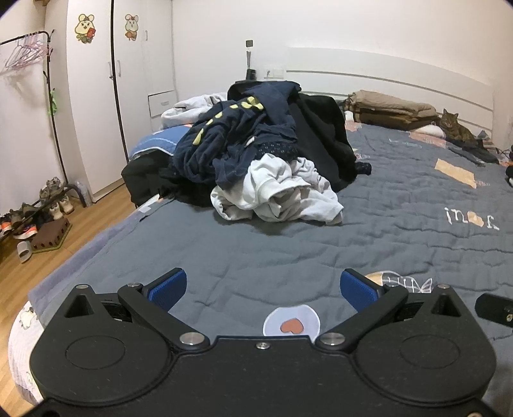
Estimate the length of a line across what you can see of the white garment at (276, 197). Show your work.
Actual span ≈ 12.8 cm
Endpoints: (276, 221), (278, 157)
Apparent span = √((278 - 276)² + (221 - 157)²) = 64 px
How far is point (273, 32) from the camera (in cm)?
158.3
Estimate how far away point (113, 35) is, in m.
1.130
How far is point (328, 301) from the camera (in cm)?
31.0
